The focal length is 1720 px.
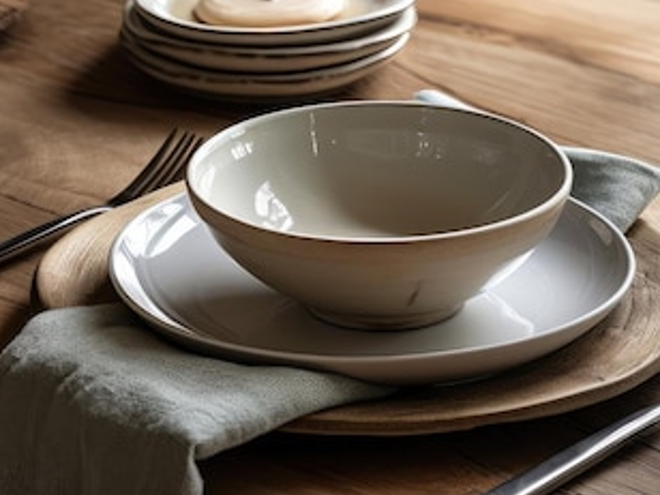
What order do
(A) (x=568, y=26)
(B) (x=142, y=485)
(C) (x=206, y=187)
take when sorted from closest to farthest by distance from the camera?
(B) (x=142, y=485) < (C) (x=206, y=187) < (A) (x=568, y=26)

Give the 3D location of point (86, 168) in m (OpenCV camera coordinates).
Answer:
(-0.16, -0.05, 1.16)

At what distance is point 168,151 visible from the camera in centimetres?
114

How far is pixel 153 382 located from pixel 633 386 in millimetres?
238

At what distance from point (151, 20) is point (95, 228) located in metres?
0.32

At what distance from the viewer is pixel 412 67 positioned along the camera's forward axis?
4.38ft

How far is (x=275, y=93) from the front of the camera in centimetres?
125

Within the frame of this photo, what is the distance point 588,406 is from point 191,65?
20.3 inches

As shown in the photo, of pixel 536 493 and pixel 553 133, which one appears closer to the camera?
pixel 536 493

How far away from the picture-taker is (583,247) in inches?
38.0

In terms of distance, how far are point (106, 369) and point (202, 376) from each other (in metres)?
0.05

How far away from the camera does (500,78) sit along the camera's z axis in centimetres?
132

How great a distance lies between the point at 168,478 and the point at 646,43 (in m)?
0.76

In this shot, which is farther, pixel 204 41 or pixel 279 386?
pixel 204 41

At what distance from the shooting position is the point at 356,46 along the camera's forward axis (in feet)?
4.16

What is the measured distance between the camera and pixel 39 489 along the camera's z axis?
82 centimetres

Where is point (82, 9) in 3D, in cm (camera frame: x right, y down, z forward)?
(-21, -20, 146)

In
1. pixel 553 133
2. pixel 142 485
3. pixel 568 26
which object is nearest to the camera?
pixel 142 485

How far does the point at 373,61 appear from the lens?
4.21 ft

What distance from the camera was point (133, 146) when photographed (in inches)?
46.9

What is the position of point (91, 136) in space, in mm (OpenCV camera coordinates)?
(-169, -79, 1210)

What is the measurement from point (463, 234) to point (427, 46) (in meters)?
0.58

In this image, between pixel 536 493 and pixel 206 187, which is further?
pixel 206 187
